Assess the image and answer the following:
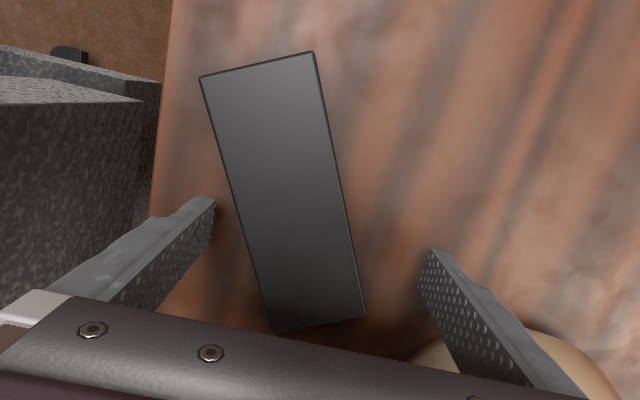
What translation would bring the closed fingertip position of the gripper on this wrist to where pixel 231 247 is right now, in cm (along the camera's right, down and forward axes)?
(-5.0, 0.3, 1.7)

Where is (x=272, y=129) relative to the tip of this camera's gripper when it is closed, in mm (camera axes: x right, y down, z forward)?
(-22, -57, -16)

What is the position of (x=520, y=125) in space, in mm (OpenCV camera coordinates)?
(103, -38, 183)

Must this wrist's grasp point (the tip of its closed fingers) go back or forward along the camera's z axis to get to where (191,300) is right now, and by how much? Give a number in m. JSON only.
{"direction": "forward", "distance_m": 0.027}

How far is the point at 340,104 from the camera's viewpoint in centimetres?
18.0

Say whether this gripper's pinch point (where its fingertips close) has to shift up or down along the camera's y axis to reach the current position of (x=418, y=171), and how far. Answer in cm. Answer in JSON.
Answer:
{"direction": "up", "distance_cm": 3.9}

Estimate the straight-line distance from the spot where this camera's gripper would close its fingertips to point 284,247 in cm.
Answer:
1.8

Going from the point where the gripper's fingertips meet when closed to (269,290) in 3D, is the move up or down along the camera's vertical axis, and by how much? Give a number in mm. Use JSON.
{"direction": "down", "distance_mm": 25}

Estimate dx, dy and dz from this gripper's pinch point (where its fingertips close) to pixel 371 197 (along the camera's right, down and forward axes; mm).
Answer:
(28, -25, 9)

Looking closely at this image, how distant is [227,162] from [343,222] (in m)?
0.065

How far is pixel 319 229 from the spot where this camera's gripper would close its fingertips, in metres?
0.008

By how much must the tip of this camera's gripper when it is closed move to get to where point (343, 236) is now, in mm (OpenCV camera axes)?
(12, -5, -1)

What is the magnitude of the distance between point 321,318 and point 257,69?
0.133 metres

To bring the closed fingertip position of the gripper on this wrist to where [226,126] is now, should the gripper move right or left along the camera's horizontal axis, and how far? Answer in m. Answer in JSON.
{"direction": "left", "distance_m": 0.044}

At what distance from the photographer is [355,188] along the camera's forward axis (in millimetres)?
192

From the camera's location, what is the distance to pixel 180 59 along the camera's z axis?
0.572ft

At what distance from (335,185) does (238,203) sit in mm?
49

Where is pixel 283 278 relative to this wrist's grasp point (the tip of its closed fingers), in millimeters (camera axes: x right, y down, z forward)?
(-19, 18, 6)

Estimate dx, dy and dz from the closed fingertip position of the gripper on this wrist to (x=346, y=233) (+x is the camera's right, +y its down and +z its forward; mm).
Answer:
(14, -6, -1)

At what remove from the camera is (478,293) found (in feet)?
0.464
